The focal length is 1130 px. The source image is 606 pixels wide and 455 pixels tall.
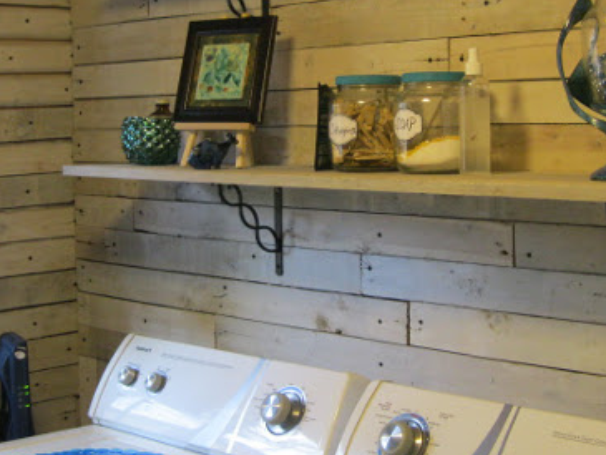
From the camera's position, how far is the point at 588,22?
5.29 feet

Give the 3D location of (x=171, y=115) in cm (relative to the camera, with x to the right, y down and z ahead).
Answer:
(-28, -24, 247)

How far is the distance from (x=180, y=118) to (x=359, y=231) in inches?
17.4

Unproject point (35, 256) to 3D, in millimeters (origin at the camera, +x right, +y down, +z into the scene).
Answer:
(-675, 74, 2885)

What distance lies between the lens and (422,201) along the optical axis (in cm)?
213

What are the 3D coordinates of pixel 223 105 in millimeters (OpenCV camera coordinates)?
(-159, -243, 2279)

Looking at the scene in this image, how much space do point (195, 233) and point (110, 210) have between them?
13.1 inches

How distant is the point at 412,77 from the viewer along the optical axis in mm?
1848

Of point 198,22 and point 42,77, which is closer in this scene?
point 198,22

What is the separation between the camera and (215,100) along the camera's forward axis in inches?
90.5

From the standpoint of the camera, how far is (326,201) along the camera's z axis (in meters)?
2.32

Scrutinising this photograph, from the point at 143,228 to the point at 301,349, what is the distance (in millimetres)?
612

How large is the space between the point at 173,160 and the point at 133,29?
1.60ft

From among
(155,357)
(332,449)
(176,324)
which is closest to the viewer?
(332,449)

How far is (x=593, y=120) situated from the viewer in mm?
1628

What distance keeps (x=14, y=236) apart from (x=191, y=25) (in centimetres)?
81

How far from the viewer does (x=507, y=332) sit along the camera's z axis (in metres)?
1.99

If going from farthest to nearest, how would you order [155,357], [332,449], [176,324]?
[176,324], [155,357], [332,449]

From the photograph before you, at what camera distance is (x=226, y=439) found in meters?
2.00

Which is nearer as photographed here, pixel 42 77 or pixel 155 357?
pixel 155 357

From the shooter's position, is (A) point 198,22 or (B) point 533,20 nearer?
(B) point 533,20

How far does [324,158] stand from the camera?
2.04 meters

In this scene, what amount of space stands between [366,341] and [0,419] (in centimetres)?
91
